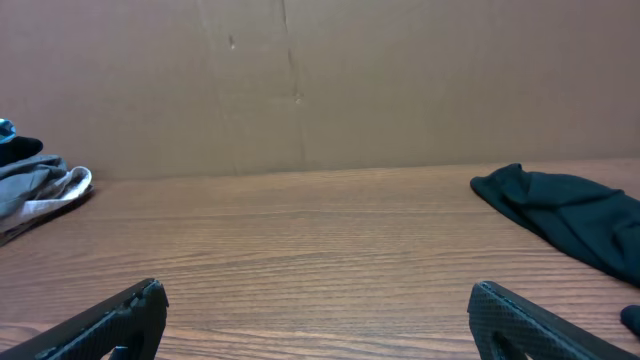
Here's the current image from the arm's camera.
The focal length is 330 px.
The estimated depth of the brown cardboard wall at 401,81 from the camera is 22.6 inches.
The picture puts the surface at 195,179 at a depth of 26.6 inches.
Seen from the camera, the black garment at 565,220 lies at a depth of 14.7 inches.
